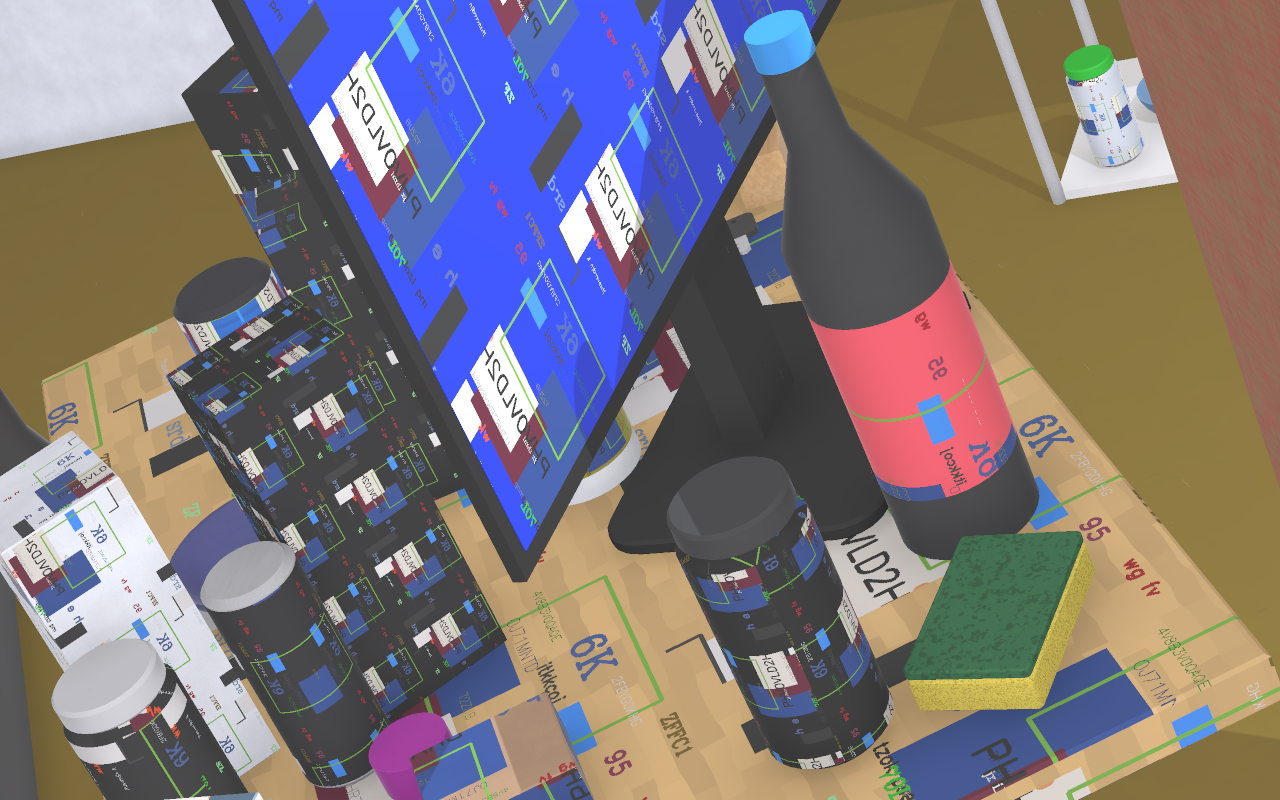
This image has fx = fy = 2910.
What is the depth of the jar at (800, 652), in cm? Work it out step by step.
True size ~ 15.8 cm
Edge pixels: (711, 466), (851, 759)
Size in the image = sqrt((851 - 711)**2 + (759 - 466)**2) = 325 px
Distance = focal length * true size / size in the image = 2910 * 15.8 / 325 = 141.5 cm
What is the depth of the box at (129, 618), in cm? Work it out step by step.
True size ~ 7.5 cm
Edge pixels: (58, 662), (183, 586)
Size in the image = sqrt((183 - 58)**2 + (662 - 586)**2) = 146 px
Distance = focal length * true size / size in the image = 2910 * 7.5 / 146 = 149.5 cm
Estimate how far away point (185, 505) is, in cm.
184.5
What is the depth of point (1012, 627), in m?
1.39
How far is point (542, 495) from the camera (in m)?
1.40
